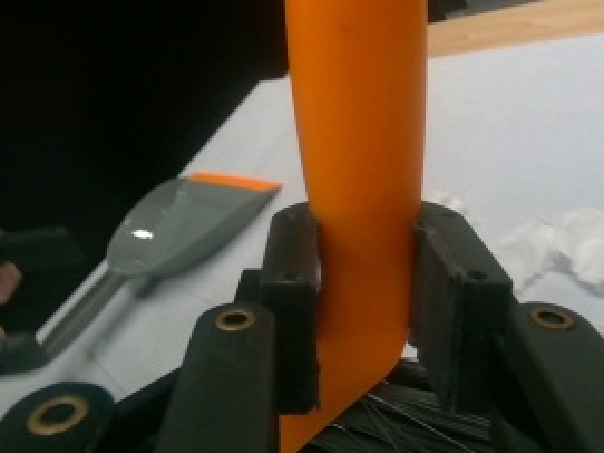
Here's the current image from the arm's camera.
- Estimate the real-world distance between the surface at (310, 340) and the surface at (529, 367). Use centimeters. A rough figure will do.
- Around 3 cm, point to point.
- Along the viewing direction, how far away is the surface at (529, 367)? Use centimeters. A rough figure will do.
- It's about 6 cm away.
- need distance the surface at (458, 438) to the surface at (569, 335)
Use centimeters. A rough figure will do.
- That's roughly 17 cm.
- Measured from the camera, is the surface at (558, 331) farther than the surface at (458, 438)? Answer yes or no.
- No
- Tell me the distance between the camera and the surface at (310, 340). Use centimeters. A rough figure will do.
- Estimated at 8 cm.
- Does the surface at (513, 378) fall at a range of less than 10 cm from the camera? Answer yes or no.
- Yes
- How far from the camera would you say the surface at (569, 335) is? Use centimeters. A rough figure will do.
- 7 cm.
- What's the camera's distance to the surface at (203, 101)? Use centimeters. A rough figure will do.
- 78 cm from the camera.
